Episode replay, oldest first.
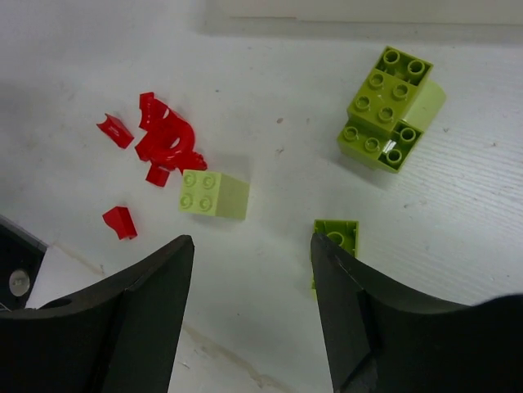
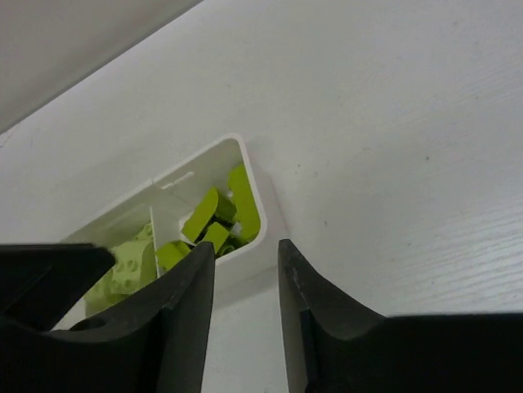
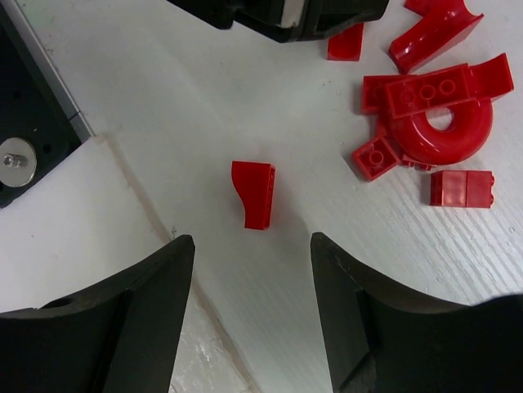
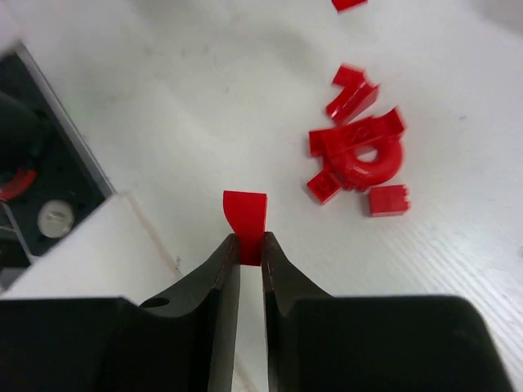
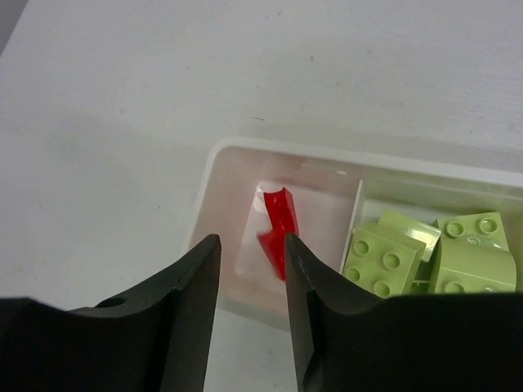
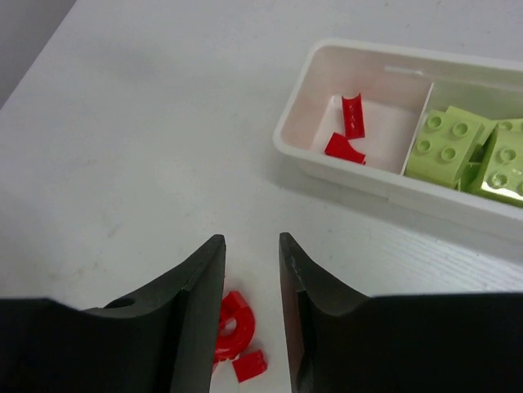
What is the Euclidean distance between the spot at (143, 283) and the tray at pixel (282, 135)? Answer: 18.7 centimetres
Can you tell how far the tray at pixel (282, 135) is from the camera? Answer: 23.2 centimetres
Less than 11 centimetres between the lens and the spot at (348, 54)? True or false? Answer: False
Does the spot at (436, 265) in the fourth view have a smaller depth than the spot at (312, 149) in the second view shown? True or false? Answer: True
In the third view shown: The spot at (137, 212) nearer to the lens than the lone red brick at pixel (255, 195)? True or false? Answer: False
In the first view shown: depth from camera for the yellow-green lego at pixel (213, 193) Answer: 23.0 centimetres
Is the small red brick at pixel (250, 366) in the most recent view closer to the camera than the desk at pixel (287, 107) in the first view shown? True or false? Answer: True
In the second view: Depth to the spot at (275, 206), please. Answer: 31.7 centimetres
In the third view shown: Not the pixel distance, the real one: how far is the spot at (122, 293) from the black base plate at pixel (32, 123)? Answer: 16.4 centimetres
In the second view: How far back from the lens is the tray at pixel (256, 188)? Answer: 27.0 centimetres
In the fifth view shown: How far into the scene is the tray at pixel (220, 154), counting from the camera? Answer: 19.7 centimetres
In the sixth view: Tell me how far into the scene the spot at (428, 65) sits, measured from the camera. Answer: 21.8 centimetres
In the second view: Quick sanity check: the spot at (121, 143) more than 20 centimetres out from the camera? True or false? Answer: True
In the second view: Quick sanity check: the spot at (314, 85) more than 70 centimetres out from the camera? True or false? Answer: False
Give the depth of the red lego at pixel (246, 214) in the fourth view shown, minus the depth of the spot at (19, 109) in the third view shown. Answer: -5.2 centimetres
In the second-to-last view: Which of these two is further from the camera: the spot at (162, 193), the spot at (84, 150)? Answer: The spot at (84, 150)
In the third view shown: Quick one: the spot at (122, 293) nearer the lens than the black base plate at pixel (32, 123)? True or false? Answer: True
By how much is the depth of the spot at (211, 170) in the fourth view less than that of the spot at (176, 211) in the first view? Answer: 6.9 centimetres
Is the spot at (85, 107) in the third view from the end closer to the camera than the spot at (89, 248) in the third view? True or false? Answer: False
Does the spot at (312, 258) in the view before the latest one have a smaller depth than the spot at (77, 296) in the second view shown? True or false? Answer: True
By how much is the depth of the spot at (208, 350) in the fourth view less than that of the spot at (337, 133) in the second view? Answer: 26.2 centimetres
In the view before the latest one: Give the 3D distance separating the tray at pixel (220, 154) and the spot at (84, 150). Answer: 20.2 centimetres
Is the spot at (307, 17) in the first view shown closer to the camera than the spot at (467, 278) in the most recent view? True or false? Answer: False
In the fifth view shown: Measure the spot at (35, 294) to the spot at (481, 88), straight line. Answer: 40.9 centimetres
